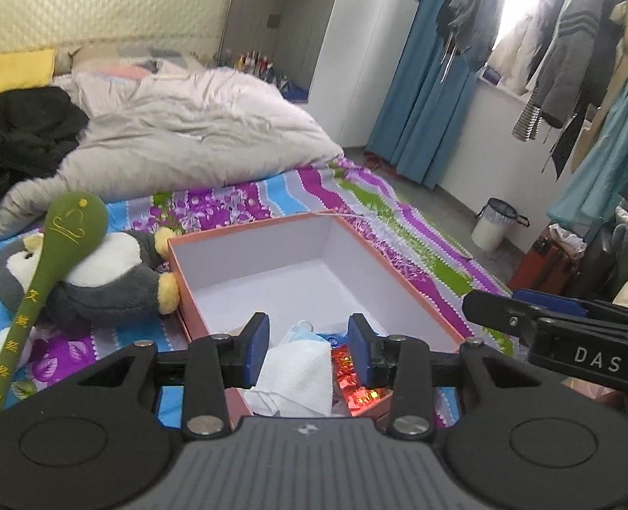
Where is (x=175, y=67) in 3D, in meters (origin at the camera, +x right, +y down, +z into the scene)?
(-0.546, -0.732, 1.149)

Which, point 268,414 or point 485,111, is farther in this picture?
point 485,111

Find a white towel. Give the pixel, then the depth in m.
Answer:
[301,372], 0.400 m

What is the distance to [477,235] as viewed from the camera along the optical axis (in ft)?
6.794

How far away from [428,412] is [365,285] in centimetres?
54.4

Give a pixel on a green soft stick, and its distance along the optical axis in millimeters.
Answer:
(44, 283), 360 millimeters

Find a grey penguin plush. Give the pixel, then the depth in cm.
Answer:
(100,283), 40.2 cm

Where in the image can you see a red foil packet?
(351, 376)

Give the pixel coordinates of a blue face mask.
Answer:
(305,330)

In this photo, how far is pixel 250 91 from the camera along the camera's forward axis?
122.7cm

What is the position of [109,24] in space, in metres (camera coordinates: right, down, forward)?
(-1.042, -1.163, 1.250)

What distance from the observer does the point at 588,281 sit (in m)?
1.219

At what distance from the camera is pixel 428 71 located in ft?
6.722

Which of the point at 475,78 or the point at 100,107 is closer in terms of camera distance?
the point at 100,107

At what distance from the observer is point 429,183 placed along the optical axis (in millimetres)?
2394

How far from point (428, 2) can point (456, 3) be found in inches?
41.03

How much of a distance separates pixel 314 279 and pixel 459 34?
122.6cm

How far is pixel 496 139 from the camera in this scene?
1.990m

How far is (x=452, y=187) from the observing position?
2366 millimetres

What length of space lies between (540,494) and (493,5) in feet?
5.291

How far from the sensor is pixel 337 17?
1631 millimetres

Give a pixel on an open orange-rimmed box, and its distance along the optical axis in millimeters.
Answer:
(398, 283), 537 millimeters

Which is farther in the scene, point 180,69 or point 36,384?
point 180,69
